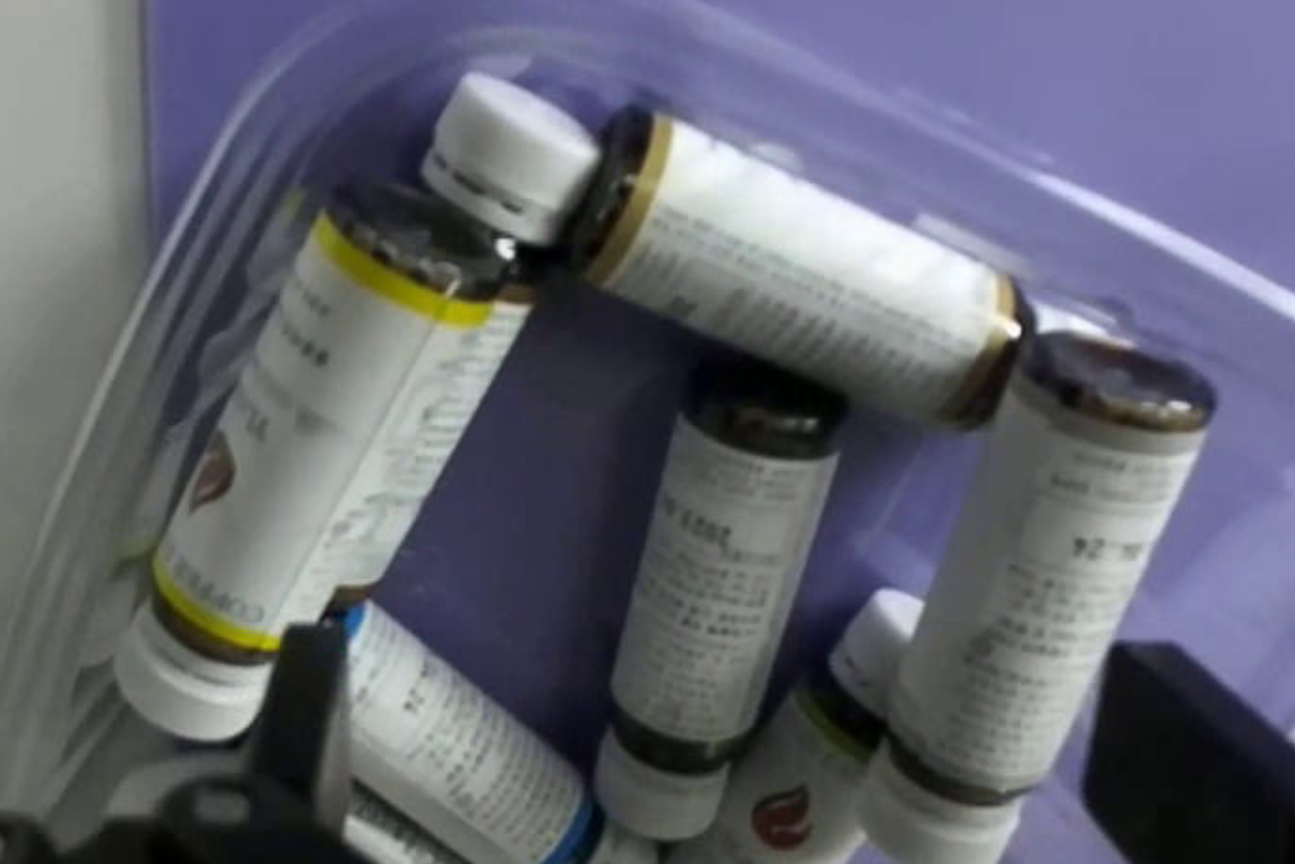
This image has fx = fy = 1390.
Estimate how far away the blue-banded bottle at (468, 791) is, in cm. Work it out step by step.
Actual span ≈ 2.4 cm
Opposite edges: (433, 835), (523, 725)
Apparent span = √((523 − 433)² + (835 − 725)²) = 142 px
Distance from the camera = focal length × actual span ÷ apparent span = 1390 × 2.4 ÷ 142 = 23.5 cm
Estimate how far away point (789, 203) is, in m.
0.18
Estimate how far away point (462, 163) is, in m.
0.18
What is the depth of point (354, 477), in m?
0.17
